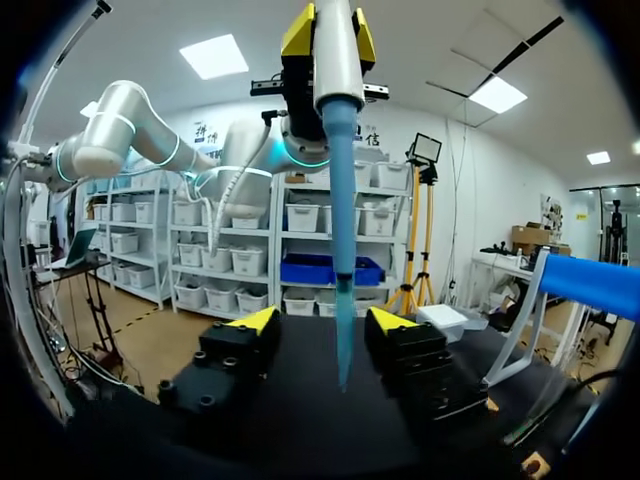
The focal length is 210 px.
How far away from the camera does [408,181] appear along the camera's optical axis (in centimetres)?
177.0

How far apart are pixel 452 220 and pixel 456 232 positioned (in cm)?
16.5

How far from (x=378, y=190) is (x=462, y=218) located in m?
1.43

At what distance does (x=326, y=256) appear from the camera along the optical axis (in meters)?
2.27

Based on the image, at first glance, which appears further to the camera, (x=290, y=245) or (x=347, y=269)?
(x=290, y=245)

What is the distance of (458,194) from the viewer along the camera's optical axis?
2275mm

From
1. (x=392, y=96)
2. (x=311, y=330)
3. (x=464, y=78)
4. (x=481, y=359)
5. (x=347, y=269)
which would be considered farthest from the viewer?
(x=392, y=96)

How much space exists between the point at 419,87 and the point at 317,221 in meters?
1.90

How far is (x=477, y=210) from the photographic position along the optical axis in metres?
2.29

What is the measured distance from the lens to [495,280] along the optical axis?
223.9 centimetres

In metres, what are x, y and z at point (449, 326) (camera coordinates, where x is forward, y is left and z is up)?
(0.421, -0.312, -0.233)

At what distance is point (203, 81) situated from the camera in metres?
1.66

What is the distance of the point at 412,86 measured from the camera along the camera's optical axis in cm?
177.7

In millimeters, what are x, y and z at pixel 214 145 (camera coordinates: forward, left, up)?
(2219, 1369, 1096)

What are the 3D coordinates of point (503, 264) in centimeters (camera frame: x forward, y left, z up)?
(152.7, -179.8, -31.4)

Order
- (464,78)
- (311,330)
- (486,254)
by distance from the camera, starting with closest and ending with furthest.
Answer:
1. (311,330)
2. (464,78)
3. (486,254)

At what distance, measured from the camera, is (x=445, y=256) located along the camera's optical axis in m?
2.29

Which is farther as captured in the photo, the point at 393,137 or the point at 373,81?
the point at 393,137

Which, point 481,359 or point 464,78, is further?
point 464,78

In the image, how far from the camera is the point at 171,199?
1741mm

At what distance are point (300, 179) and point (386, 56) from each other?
145.8cm

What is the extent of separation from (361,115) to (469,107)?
1.46 m

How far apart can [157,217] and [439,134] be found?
351.9cm
